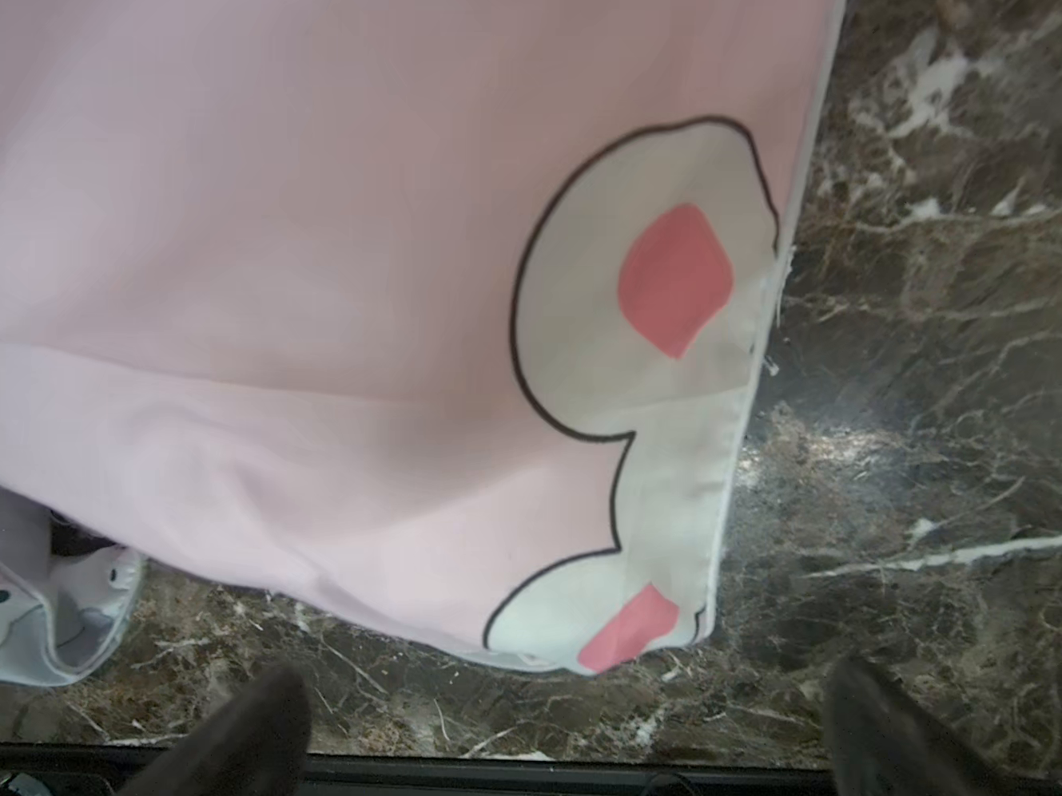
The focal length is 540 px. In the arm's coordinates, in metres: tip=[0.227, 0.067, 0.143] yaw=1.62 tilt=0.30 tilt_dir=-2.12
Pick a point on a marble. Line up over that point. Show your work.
Marble: pixel (1034, 501)
Going straight down, the gripper lands at: (648, 415)
Offset right in the picture ~ 0.142 m
Offset up in the picture ~ -0.018 m
Picture right, in the arm's axes = (cos(yaw), sin(yaw)) = (cos(1.62), sin(1.62)) = (-0.049, 0.999)
Picture up, in the arm's axes = (-sin(yaw), cos(yaw)) = (-0.999, -0.049)
Move = offset right * picture right + offset up * picture up = 0.142 * (-0.049, 0.999) + (-0.018) * (-0.999, -0.049) = (0.011, 0.143) m
Target = tip + move = (0.227, 0.067) + (0.011, 0.143) = (0.238, 0.210) m
Length of the move = sqrt(0.011**2 + 0.143**2) = 0.143 m
Lined up before moving (within 0.02 m)? 0.143 >= 0.02, so no
